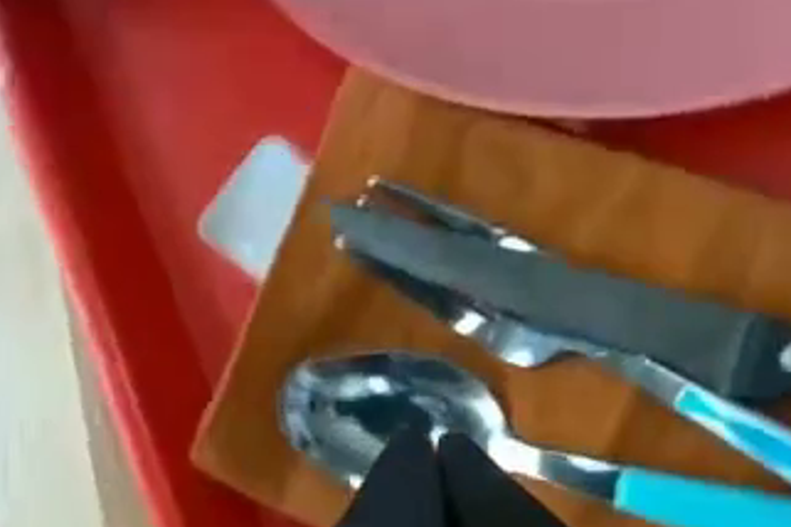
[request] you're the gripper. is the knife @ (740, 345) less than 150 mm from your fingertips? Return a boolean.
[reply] true
